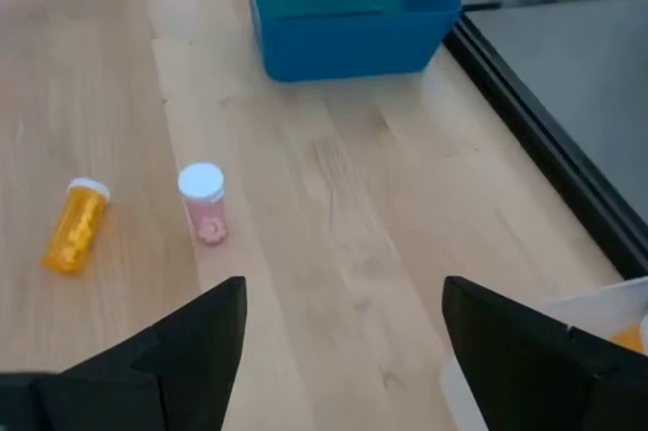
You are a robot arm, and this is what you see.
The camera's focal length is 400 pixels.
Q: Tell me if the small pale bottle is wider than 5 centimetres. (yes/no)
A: No
